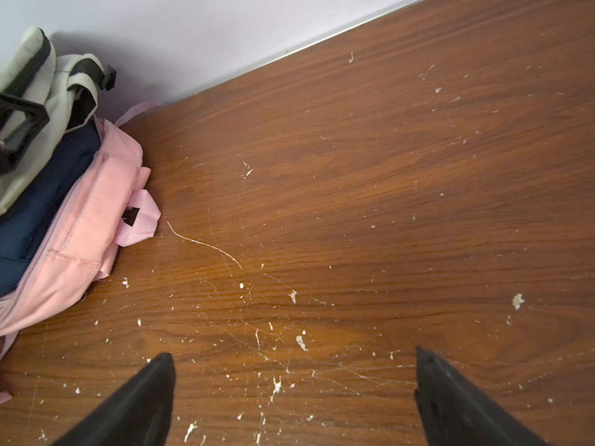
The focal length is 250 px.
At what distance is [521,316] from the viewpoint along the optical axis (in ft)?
0.69

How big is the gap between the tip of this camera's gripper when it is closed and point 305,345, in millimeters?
153

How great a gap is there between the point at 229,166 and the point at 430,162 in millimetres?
256

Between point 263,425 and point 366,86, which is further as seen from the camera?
point 366,86

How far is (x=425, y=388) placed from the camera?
86 mm

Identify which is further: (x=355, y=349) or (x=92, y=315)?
(x=92, y=315)

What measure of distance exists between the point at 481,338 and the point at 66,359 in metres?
0.46

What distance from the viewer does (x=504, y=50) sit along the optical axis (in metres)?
0.30

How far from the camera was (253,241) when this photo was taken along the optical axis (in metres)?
0.30

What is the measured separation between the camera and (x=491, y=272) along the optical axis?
230mm

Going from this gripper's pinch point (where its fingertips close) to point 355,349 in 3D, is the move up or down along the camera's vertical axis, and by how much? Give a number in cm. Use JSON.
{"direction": "down", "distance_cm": 5.4}

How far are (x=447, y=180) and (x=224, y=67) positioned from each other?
399mm

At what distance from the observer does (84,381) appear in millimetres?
280

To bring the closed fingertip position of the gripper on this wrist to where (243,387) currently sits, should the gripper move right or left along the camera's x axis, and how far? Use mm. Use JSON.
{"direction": "left", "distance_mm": 43}

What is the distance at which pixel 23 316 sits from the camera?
28.6cm

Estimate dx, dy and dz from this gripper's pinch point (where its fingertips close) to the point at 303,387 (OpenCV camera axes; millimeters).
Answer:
(12, 84, 126)

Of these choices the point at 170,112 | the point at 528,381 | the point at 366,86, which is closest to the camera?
the point at 528,381

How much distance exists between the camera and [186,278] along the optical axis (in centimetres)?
30.2

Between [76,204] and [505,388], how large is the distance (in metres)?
0.46

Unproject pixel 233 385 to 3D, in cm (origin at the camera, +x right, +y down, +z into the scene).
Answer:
(-6.2, 14.4, 23.4)

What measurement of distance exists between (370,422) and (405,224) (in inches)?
6.50

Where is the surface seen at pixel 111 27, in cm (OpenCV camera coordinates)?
(-30.3, -29.6, 37.5)

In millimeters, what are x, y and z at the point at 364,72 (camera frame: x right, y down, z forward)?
(91, -194, 352)

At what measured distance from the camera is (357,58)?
365 mm

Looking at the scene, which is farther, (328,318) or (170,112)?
(170,112)

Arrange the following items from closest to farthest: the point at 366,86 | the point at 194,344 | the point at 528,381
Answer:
1. the point at 528,381
2. the point at 194,344
3. the point at 366,86

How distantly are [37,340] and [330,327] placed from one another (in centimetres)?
41.8
